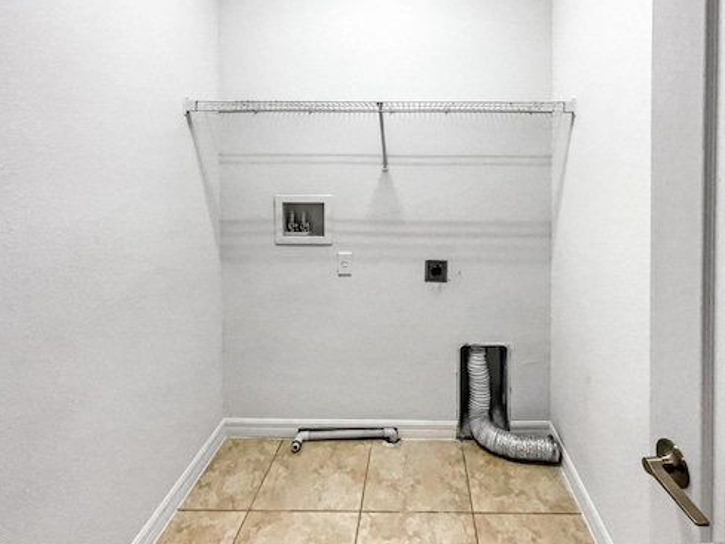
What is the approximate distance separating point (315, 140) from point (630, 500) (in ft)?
5.99

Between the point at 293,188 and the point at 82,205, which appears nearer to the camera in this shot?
the point at 82,205

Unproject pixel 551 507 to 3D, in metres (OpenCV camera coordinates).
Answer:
(0.71, 0.88, 1.74)

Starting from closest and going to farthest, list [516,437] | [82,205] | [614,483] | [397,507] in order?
[82,205] → [614,483] → [397,507] → [516,437]

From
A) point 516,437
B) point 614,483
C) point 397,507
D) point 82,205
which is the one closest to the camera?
point 82,205

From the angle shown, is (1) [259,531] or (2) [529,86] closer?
(1) [259,531]

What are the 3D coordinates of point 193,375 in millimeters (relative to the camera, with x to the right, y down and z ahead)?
(-706, 430, 1941)

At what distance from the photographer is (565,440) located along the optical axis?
6.52 feet

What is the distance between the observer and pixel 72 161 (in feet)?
3.84

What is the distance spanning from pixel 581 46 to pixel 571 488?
5.61ft

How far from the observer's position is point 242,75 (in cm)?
216

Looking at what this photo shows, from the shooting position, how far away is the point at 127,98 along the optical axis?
1.41 meters

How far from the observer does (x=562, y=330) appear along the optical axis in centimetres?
203

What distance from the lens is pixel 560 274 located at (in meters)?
2.03

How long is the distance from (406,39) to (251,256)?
1.26 meters

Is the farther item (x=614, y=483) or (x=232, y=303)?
(x=232, y=303)

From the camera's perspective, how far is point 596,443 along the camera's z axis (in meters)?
1.62

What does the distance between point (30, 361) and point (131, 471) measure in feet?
1.94

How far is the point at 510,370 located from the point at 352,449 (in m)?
0.84

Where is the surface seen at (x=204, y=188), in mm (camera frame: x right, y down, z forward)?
(-700, -374, 2022)

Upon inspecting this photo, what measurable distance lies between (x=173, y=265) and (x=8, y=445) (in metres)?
0.83

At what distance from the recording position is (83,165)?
1216 mm

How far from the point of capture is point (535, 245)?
218 cm
